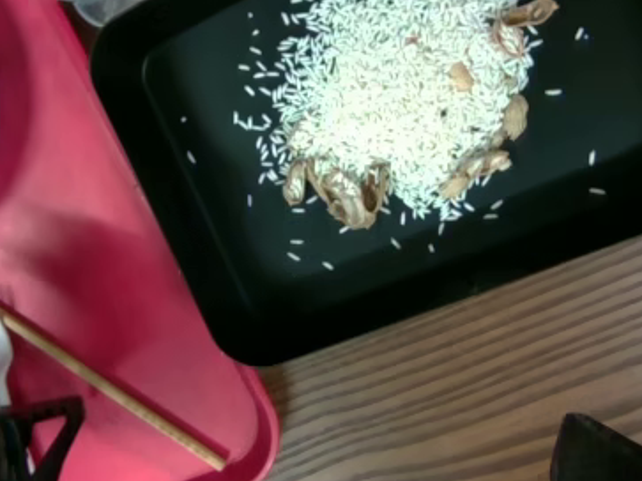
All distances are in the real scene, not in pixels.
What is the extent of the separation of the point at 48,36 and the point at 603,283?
1.066 ft

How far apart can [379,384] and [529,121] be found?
162 millimetres

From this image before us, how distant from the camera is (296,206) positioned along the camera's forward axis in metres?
0.309

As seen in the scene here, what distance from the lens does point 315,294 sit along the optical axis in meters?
0.320

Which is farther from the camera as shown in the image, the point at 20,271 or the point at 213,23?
the point at 20,271

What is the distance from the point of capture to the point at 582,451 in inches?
3.56

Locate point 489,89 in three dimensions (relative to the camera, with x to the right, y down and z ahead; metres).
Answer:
(0.080, -0.073, 0.281)

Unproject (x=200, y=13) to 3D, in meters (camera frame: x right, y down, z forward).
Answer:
(-0.062, -0.116, 0.286)

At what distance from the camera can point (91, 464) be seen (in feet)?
1.199

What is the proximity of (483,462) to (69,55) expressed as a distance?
0.325 meters

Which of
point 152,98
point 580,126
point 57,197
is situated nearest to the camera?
point 580,126

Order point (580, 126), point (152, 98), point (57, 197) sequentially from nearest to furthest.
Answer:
point (580, 126)
point (152, 98)
point (57, 197)

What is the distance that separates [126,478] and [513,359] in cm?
25.0

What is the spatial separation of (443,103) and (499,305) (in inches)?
4.34

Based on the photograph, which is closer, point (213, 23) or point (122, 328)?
point (213, 23)

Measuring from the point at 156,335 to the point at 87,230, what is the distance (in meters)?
0.074

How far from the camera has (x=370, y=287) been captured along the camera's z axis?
0.314m

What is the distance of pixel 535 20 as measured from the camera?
270 mm

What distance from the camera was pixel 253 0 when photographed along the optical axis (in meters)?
0.288

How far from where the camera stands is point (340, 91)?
0.290m

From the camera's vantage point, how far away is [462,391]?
1.065 feet

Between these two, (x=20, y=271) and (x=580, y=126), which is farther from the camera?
(x=20, y=271)

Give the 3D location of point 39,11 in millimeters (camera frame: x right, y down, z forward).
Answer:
(-156, -127, 302)
